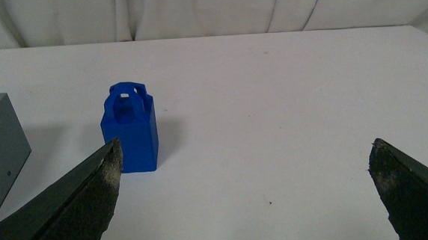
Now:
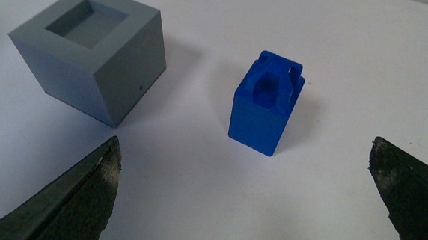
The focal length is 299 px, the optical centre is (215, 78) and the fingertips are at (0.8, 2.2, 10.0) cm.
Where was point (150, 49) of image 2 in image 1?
[8, 132]
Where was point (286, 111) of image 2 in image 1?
[145, 117]
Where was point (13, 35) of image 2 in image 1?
out of view
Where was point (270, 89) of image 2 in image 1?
[127, 111]
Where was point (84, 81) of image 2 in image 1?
out of view
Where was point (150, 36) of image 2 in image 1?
[3, 118]
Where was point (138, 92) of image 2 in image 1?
[8, 177]
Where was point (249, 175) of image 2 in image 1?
[143, 191]
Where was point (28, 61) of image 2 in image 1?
out of view
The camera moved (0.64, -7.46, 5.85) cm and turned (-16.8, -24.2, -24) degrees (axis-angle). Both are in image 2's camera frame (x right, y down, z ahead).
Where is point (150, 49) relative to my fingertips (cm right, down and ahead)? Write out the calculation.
In image 1: (8, 132)
Lens distortion: small
Corrected for the turn = (8, 132) rotated by (16.8, 24.2, 24) degrees = (168, -9)
Disparity in y = -9 − 49 = -58 px
Pixels from centre = -9 − 78 = -87 px
Depth = (focal length × move down − pixels from centre × move ahead) / disparity = (299 × (-7.46) − (-87) × 5.85) / (-58) = (-2230.54 − (-508.95)) / (-58) = -1721.59 / (-58) = 29.7 cm
Right of the camera = (x − centre x) × depth / focal length = (150 − 215) × 29.7 / 299 = -6.5 cm
Down from the camera = (y − centre y) × depth / focal length = (49 − 78) × 29.7 / 299 = -2.9 cm
From the fingertips = (right, down, depth) − fingertips = (-6.5, -2.9, 29.7) − (0.8, 2.2, 10.0) = (-7.3, -5.1, 19.7) cm
Between the fingers? no
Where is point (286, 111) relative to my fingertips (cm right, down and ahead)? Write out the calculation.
In image 1: (145, 117)
Lens distortion: small
Corrected for the turn = (145, 117) rotated by (16.8, 24.2, 24) degrees = (279, 25)
Disparity in y = 25 − 111 = -86 px
Pixels from centre = 25 − 78 = -53 px
Depth = (focal length × move down − pixels from centre × move ahead) / disparity = (299 × (-7.46) − (-53) × 5.85) / (-86) = (-2230.54 − (-310.05)) / (-86) = -1920.49 / (-86) = 22.3 cm
Right of the camera = (x − centre x) × depth / focal length = (286 − 215) × 22.3 / 299 = 5.3 cm
Down from the camera = (y − centre y) × depth / focal length = (111 − 78) × 22.3 / 299 = 2.5 cm
From the fingertips = (right, down, depth) − fingertips = (5.3, 2.5, 22.3) − (0.8, 2.2, 10.0) = (4.5, 0.3, 12.3) cm
Between the fingers? no
